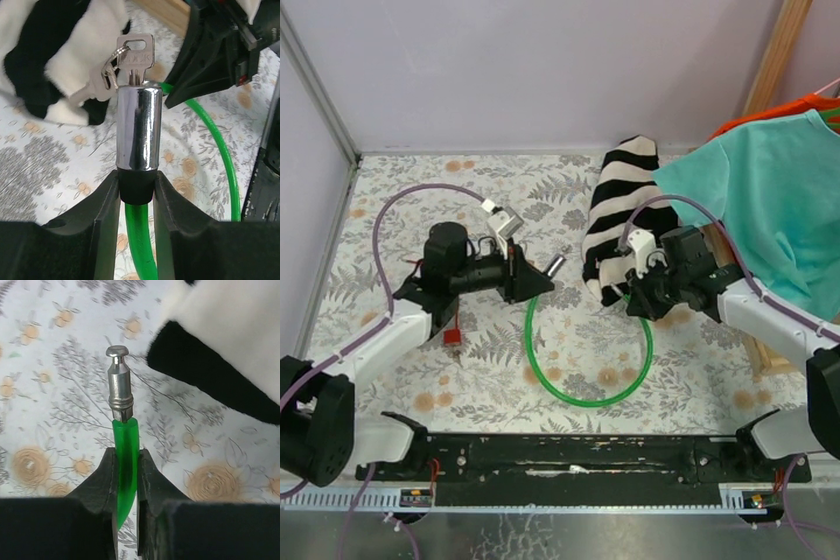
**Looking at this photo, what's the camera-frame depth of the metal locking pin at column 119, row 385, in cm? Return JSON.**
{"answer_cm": 10.7}

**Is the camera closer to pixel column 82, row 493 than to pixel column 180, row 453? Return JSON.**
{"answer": true}

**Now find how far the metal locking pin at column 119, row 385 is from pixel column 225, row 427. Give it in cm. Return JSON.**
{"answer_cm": 13.4}

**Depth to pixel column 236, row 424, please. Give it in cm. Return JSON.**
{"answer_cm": 21.1}

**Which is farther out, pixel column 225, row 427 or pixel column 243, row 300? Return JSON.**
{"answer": "pixel column 225, row 427"}

